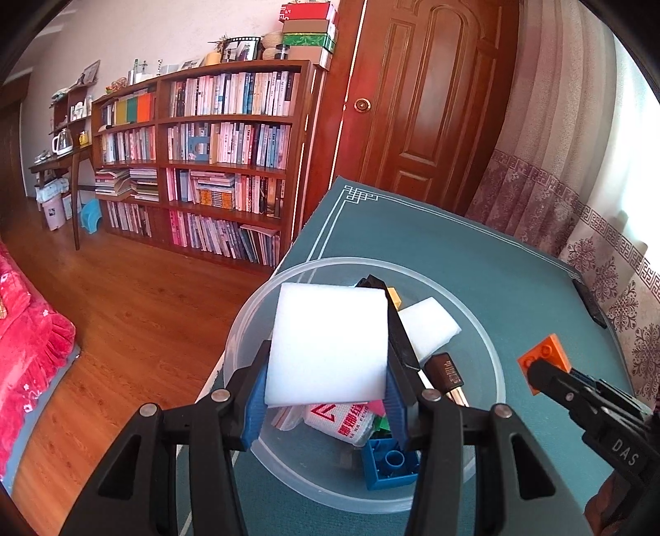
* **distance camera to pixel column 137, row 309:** 101.1 cm
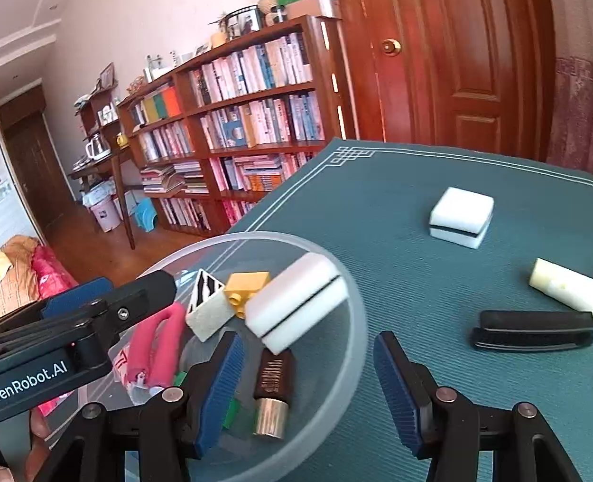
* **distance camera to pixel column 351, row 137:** 115.1 cm
